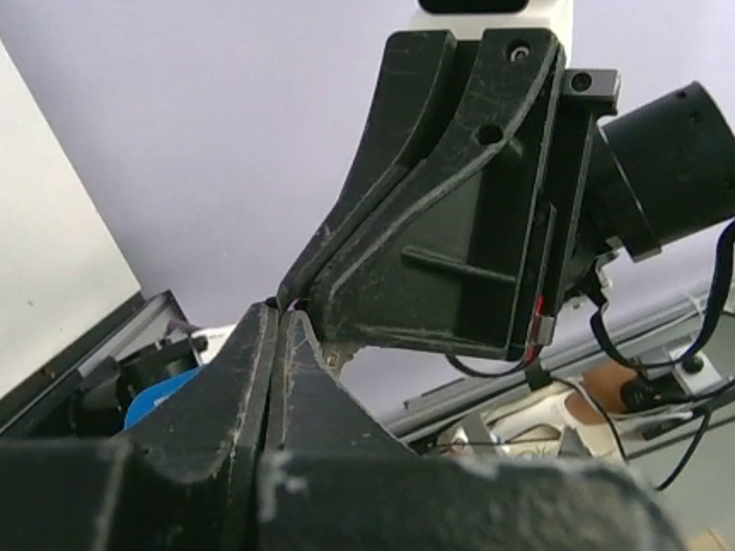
- Please determine how far apart pixel column 249, row 145 and pixel column 326, row 302 are. Use cm. Round it. Number only.
= 72
- Say which is nearer to the lens: pixel column 231, row 550 or pixel column 111, row 14.
= pixel column 231, row 550
- Give the depth of pixel column 698, row 510 relative to the camera. Use cm. Round it. Number only.
= 318
